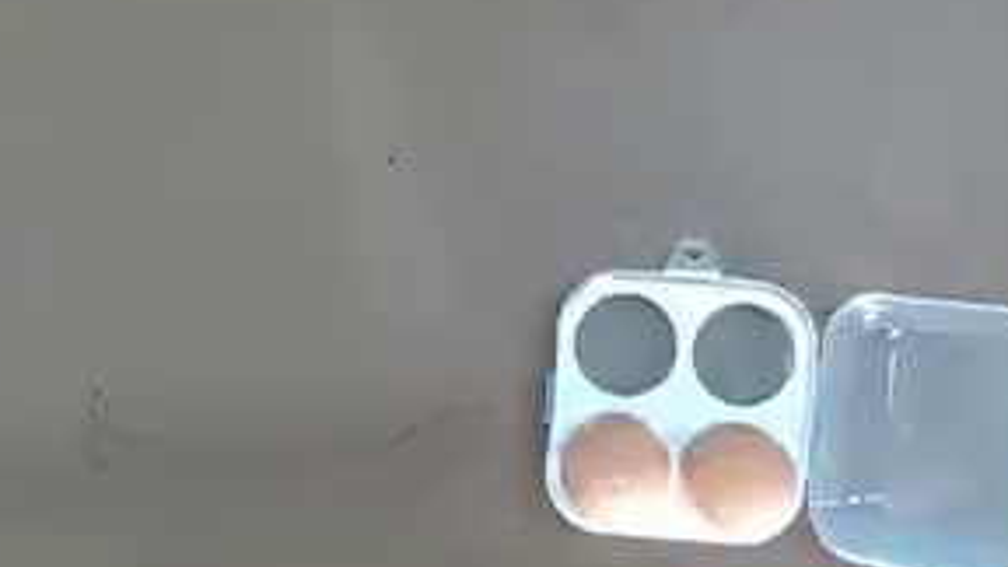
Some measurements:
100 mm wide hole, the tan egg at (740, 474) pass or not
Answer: Yes.
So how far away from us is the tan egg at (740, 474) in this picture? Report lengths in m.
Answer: 0.518
